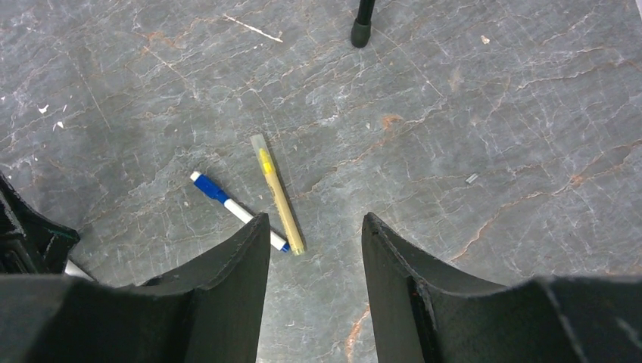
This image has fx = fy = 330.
- Please indicate whether the robot's gripper is to the left or right of the blue-capped pen at (201,181) in the image.
a: left
b: right
- b
- If the robot's other arm moved the yellow pen at (268,169) into line with this gripper, toward which side of the image would it move it?
a: left
b: right
- b
